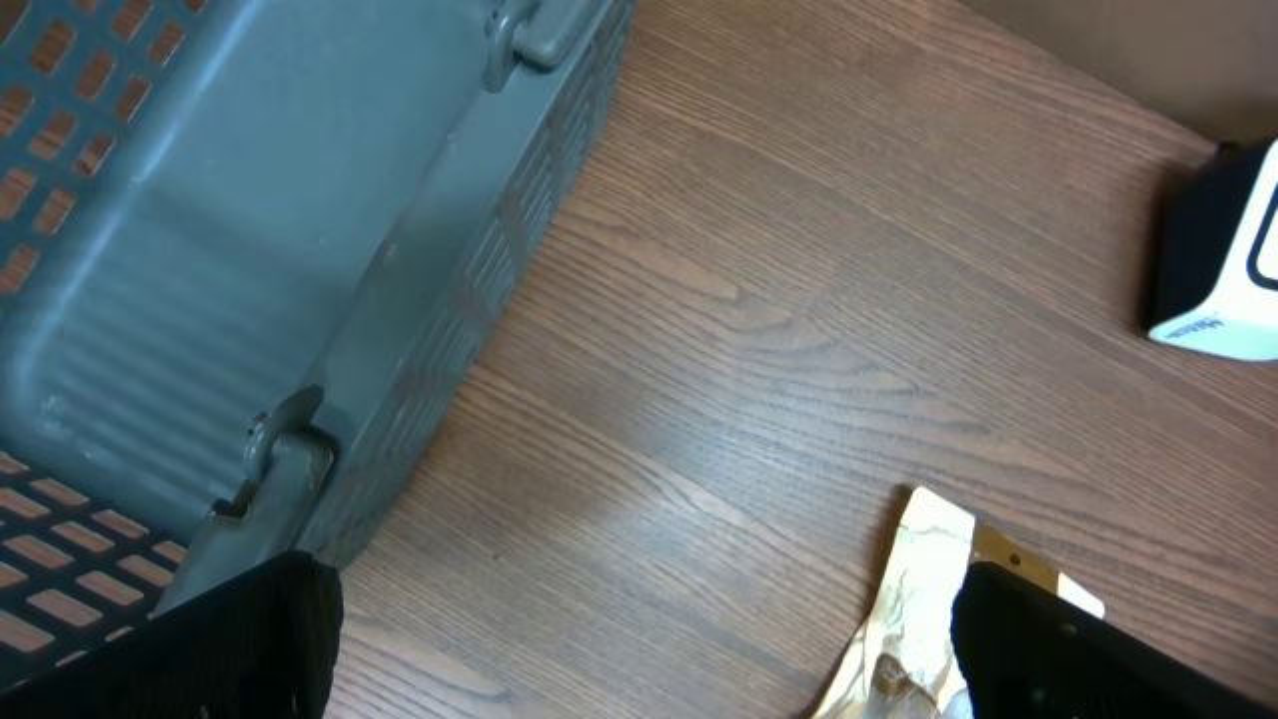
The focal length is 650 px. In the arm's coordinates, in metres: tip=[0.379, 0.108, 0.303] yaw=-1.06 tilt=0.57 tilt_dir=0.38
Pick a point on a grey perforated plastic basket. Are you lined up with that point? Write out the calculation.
Grey perforated plastic basket: at (290, 162)
Spot straight below the gripper: (599, 468)
Offset right in the picture ~ -0.195 m
Offset up in the picture ~ 0.187 m
Picture right, in the arm's axes = (cos(yaw), sin(yaw)) = (cos(-1.06), sin(-1.06)) = (0.489, -0.872)
Picture up, in the arm's axes = (-sin(yaw), cos(yaw)) = (0.872, 0.489)
Move = offset right * picture right + offset up * picture up = -0.195 * (0.489, -0.872) + 0.187 * (0.872, 0.489) = (0.068, 0.261) m
New position = tip + move = (0.379, 0.108) + (0.068, 0.261) = (0.447, 0.369) m
Distance to move = sqrt(0.068**2 + 0.261**2) = 0.270 m
Lined up (within 0.02 m)? 0.270 >= 0.02, so no
